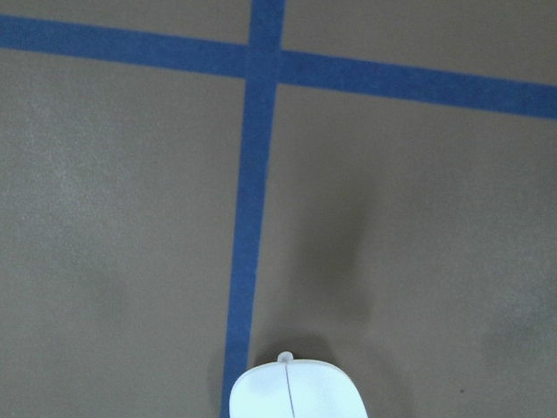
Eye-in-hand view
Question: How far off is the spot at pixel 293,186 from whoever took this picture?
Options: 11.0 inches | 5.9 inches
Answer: 5.9 inches

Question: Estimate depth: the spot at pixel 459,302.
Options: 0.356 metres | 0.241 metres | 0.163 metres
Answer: 0.163 metres

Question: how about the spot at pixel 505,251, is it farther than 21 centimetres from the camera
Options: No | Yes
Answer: No

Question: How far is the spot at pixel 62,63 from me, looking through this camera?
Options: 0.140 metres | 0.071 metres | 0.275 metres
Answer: 0.140 metres

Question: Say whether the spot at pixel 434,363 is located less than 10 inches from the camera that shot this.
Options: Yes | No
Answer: Yes

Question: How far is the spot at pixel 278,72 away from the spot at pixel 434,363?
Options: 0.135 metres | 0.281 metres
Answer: 0.135 metres

